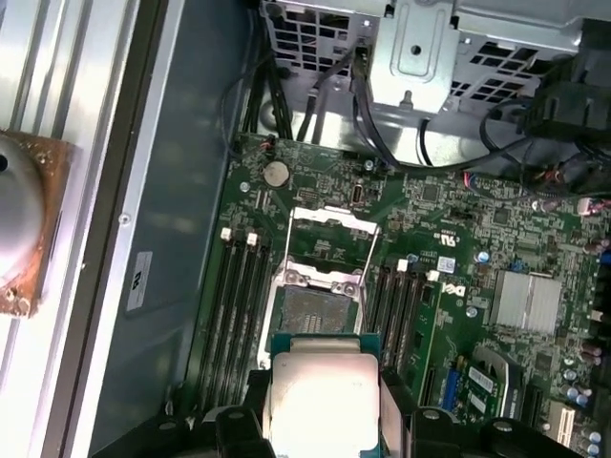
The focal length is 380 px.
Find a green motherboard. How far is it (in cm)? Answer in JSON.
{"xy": [456, 255], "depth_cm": 29.7}
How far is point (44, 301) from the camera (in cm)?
32.8
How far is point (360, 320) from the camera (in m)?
0.29
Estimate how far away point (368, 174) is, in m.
0.30
